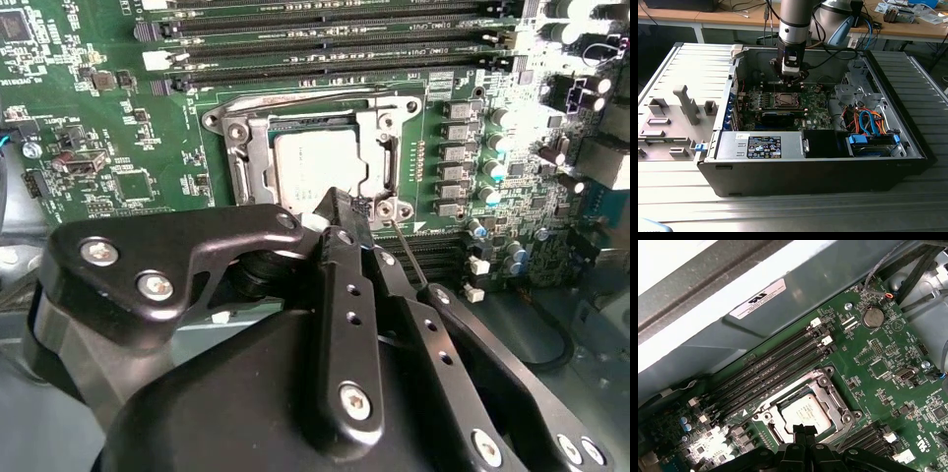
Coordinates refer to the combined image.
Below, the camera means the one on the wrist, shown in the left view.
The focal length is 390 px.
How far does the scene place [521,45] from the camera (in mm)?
156

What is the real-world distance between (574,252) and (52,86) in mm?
289

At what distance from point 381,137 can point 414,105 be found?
0.84 inches

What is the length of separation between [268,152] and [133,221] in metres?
0.109

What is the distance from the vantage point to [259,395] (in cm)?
6.5

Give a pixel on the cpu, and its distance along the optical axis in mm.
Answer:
(315, 162), 187 mm

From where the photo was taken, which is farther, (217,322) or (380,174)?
(217,322)

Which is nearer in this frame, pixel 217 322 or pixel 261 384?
pixel 261 384

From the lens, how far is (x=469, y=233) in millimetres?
218

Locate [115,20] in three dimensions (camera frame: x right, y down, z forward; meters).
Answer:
(-0.082, -0.088, 0.160)

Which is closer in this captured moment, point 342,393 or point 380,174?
point 342,393

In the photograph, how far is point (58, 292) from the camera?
0.220ft

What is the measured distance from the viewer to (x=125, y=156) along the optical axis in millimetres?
188

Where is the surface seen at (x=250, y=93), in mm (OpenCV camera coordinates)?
(-29, -64, 177)

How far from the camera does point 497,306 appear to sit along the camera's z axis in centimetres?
23.8

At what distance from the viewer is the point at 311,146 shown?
18.3cm

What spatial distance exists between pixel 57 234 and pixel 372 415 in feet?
0.210

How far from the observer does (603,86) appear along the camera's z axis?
172 millimetres
